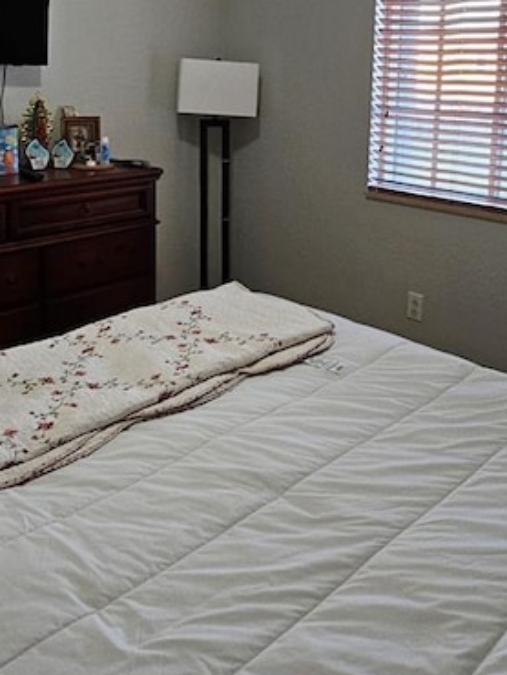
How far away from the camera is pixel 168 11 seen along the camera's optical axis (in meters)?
3.47

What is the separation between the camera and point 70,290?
3056 millimetres

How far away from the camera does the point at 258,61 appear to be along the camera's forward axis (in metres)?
3.60

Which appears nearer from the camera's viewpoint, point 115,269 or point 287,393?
point 287,393

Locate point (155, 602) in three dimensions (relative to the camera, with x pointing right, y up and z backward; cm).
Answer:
(-15, -39, -123)

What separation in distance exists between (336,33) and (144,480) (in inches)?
98.8

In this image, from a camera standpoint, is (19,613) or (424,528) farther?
(424,528)

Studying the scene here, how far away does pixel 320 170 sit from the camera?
138 inches

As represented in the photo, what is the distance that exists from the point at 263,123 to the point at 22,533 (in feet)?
9.20

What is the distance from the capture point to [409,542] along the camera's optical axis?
54.2 inches

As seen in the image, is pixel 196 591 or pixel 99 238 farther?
pixel 99 238

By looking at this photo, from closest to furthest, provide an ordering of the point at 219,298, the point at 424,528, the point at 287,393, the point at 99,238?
the point at 424,528 → the point at 287,393 → the point at 219,298 → the point at 99,238

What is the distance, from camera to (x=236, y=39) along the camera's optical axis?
12.0ft

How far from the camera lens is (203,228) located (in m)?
3.88

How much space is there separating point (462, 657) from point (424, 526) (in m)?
0.29

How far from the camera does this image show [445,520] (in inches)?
56.5

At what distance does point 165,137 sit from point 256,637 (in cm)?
298

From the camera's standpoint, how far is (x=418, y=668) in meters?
1.14

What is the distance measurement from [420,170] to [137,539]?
2.30m

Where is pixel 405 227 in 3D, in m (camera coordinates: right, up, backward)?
(0.70, 0.52, -3.22)

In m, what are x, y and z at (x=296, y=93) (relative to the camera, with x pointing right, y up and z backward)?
(0.23, 1.27, -3.48)

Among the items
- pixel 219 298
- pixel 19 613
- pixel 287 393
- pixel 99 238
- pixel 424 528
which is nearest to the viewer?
pixel 19 613

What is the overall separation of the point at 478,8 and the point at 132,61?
1.73 metres
